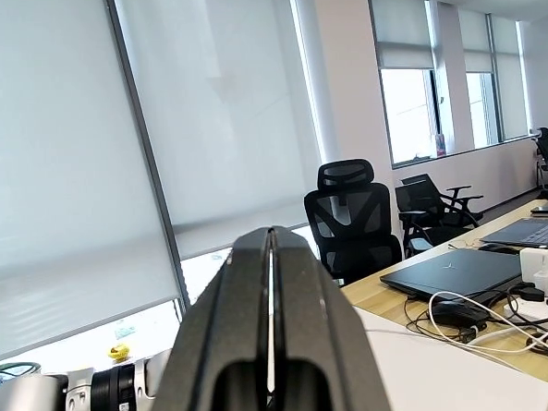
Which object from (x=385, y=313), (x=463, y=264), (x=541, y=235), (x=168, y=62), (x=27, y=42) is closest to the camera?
(x=385, y=313)

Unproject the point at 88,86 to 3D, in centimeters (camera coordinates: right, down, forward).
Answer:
(-90.2, -57.7, 137.8)

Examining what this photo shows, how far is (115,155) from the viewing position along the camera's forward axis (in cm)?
142.4

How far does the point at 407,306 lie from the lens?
680 millimetres

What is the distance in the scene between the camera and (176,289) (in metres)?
1.534

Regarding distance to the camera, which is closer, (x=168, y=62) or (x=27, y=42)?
(x=27, y=42)

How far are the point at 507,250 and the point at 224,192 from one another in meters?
1.343

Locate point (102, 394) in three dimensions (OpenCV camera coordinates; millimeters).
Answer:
(-175, 193, 275)

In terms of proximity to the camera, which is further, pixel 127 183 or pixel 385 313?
pixel 127 183

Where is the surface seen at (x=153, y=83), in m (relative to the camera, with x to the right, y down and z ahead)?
(-0.647, -0.655, 1.534)

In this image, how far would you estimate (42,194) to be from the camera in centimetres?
128.4

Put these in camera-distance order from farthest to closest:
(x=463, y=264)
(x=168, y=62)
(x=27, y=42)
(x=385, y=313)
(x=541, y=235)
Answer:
1. (x=168, y=62)
2. (x=27, y=42)
3. (x=541, y=235)
4. (x=463, y=264)
5. (x=385, y=313)

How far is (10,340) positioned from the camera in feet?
3.969

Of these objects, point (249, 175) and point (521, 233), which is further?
point (249, 175)

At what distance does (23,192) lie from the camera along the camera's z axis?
1.253 meters

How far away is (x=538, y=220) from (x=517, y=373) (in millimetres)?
976

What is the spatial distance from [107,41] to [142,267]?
115.5 cm

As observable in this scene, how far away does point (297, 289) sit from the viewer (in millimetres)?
65

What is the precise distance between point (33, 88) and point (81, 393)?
4.999ft

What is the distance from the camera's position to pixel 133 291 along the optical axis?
1.438m

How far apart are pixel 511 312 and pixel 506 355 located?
114mm

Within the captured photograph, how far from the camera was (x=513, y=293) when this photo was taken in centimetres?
59.5

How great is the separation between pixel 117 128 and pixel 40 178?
1.364 ft
